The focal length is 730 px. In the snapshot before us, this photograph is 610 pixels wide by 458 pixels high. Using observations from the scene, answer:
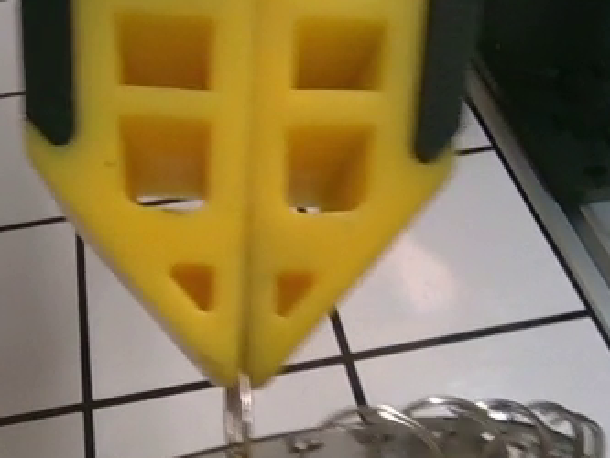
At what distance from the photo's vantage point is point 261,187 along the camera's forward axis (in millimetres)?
86

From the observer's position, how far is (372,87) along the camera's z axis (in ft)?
0.292

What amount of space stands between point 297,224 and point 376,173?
11 millimetres

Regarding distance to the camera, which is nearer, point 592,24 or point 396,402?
point 396,402

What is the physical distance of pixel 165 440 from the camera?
0.828 feet

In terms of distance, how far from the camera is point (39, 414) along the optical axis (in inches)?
10.21

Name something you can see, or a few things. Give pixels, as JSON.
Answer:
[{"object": "keyring", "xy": [405, 453]}]

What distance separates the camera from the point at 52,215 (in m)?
0.327

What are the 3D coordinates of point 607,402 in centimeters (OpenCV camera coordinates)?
(11.0, 6.3, 26.5)

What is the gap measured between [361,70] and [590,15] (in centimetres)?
28.7

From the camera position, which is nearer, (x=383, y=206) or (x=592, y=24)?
(x=383, y=206)

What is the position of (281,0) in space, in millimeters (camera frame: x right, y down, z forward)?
(-3, -25, 82)

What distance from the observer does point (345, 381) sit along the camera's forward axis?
10.62 inches

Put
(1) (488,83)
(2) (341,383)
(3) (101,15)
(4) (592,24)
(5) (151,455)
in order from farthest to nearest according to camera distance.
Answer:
(1) (488,83) > (4) (592,24) > (2) (341,383) > (5) (151,455) > (3) (101,15)

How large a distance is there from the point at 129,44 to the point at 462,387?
21.6 cm

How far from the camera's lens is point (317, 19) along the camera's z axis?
0.083m

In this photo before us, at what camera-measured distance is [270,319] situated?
0.088 metres

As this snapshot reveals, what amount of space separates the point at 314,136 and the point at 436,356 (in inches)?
8.04
